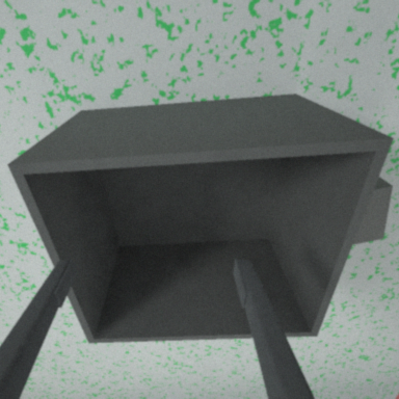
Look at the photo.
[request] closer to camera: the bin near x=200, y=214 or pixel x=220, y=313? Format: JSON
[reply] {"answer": "pixel x=220, y=313"}
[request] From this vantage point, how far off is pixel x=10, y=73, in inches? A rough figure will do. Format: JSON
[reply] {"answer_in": 6}
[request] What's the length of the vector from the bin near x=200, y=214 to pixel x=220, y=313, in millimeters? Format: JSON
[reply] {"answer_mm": 76}
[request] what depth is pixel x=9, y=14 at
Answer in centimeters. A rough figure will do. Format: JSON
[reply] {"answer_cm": 13}
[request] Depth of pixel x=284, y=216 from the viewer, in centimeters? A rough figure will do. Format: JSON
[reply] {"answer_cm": 19}
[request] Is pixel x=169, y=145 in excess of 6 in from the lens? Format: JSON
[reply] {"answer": false}
